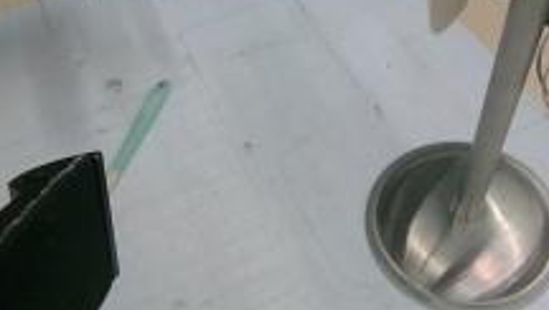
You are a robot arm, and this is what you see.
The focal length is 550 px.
depth of pixel (268, 174) relative to pixel (519, 92), how much more Answer: approximately 6.8 inches
how far behind pixel (476, 105), depth-wise, is pixel (214, 11)? Answer: approximately 4.4 inches
For this image, determine the depth of pixel (169, 298). Answer: approximately 16.1 inches
